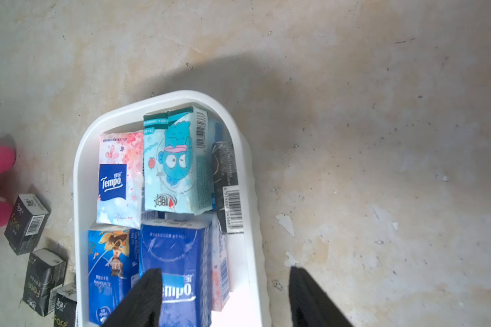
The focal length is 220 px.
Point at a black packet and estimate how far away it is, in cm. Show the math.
Location: (28, 217)
Edges: (9, 218), (42, 231)
Size in pixels = sqrt((42 - 9)^2 + (231 - 218)^2) = 35 px
Physical size ≈ 4.7 cm
Depth = focal length * physical size / size in pixels = 220 * 4.7 / 35 = 29.5 cm
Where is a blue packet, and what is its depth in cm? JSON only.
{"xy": [176, 243], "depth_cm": 16.1}
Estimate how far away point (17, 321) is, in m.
0.33
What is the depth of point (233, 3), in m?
0.22
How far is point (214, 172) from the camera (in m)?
0.17
